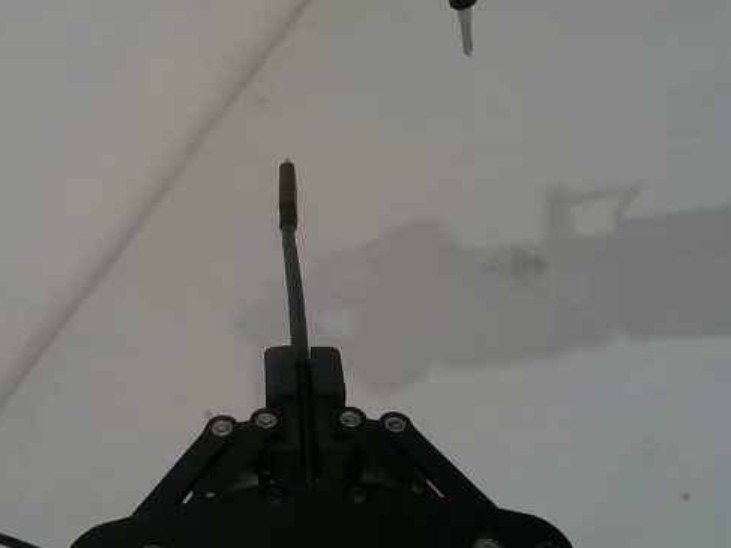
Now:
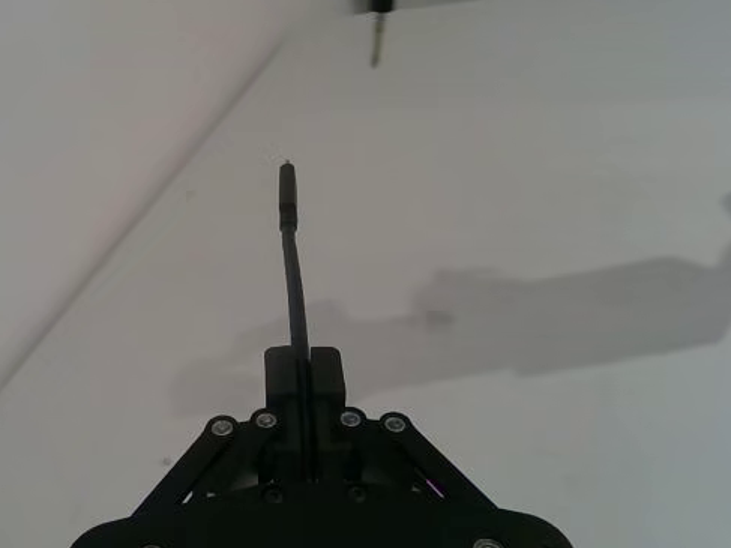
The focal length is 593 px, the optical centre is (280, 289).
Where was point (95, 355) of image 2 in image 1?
[151, 293]
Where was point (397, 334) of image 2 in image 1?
[477, 281]
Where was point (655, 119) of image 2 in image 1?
out of view
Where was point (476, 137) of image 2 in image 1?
[609, 13]
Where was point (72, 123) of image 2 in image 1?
[121, 35]
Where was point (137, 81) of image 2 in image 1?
out of view
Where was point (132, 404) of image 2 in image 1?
[182, 351]
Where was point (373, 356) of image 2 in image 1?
[444, 309]
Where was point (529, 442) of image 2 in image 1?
[637, 435]
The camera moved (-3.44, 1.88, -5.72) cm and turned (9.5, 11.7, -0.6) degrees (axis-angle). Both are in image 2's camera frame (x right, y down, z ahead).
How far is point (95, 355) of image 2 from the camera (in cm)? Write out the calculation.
In image 1: (151, 293)
Lens distortion: small
Corrected for the turn = (151, 293) rotated by (-9.5, -11.7, 0.6) degrees = (12, 394)
Shift in x = 12 − 95 = -83 px
Pixels from centre = 12 − 280 = -268 px
Depth = (focal length × move right − pixels from centre × move ahead) ÷ shift = (593 × (-3.44) − (-268) × (-5.72)) ÷ (-83) = (-2039.92 − 1532.96) ÷ (-83) = -3572.88 ÷ (-83) = 43.0 cm
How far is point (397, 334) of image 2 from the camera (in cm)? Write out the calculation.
In image 1: (477, 281)
Lens distortion: small
Corrected for the turn = (477, 281) rotated by (-9.5, -11.7, 0.6) degrees = (350, 380)
Shift in x = 350 − 397 = -47 px
Pixels from centre = 350 − 280 = 70 px
Depth = (focal length × move right − pixels from centre × move ahead) ÷ shift = (593 × (-3.44) − 70 × (-5.72)) ÷ (-47) = (-2039.92 − (-400.4)) ÷ (-47) = -1639.52 ÷ (-47) = 34.9 cm
